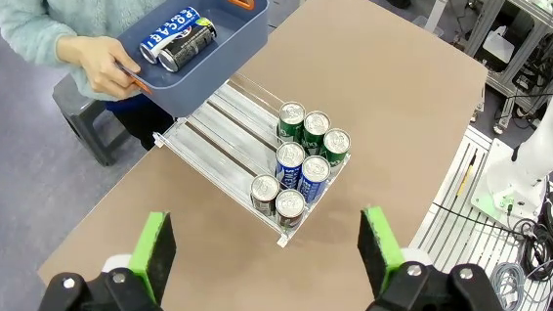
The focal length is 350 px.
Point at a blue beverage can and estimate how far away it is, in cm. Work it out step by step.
Location: (290, 155)
Opposite edges: (277, 164), (301, 165)
Size in pixels = √((301 - 277)² + (165 - 164)²) = 24 px
Real size ≈ 4.4 cm
Depth = focal length × real size / size in pixels = 350 × 4.4 / 24 = 64.2 cm
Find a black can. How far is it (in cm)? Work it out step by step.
Location: (192, 40)
Opposite edges: (163, 66), (212, 24)
Size in pixels = √((212 - 163)² + (66 - 24)²) = 65 px
Real size ≈ 12.5 cm
Depth = focal length × real size / size in pixels = 350 × 12.5 / 65 = 67.3 cm
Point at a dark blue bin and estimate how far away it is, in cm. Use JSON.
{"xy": [180, 93], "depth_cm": 56.5}
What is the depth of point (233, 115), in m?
0.836
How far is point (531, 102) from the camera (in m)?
1.773
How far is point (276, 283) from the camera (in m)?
0.639
